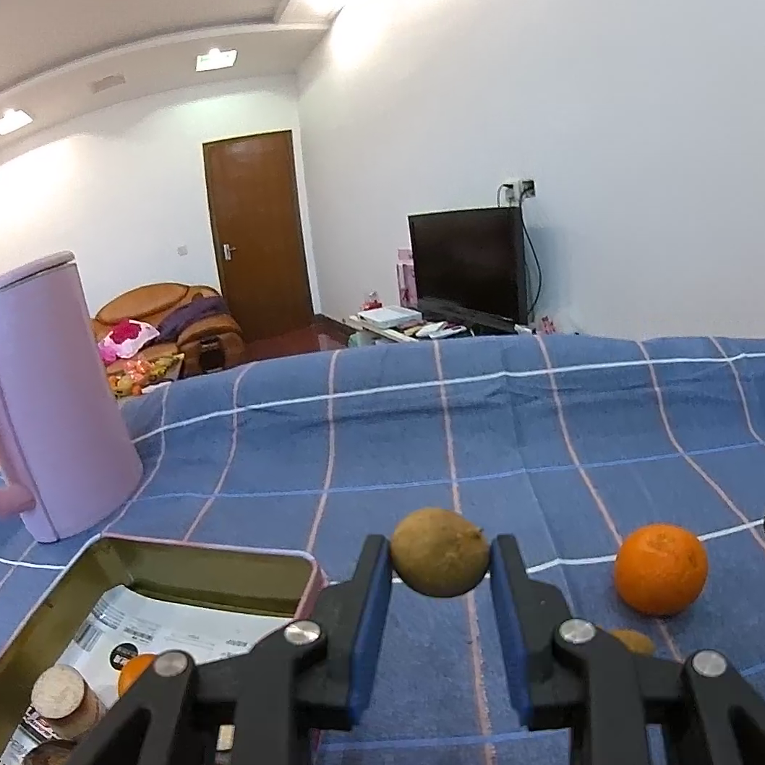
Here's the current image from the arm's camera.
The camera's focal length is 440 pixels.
Question: If the photo were flipped vertically, which side would the blue checked cloth near <562, 442> be on, right or left?
Options: left | right
Answer: right

Question: Which would a tape measure from the camera show a bigger reading for, the brown kiwi-like fruit near <437, 550> or the orange near <662, 563>?
Options: the orange | the brown kiwi-like fruit
Answer: the orange

Question: Adding atmospheric haze in post, where far objects fade toward gray, which of the brown kiwi-like fruit near <437, 550> or the orange near <662, 563> would fade more toward gray?
Options: the orange | the brown kiwi-like fruit
Answer: the orange

Question: Knock the brown kiwi-like fruit near <437, 550> into the orange near <662, 563>: which way does the orange near <662, 563> go on camera, right or left?
Options: left | right
Answer: right

Question: If the arm picks up objects in order from the right of the image to the left, which does it grab first, the brown kiwi-like fruit near <437, 550> or the orange near <662, 563>?
Options: the brown kiwi-like fruit | the orange
Answer: the orange

Question: Splitting the image down the middle and listing items per half, on which half's list, right or left, does the blue checked cloth near <562, 442> not appear?
Options: right | left
Answer: left

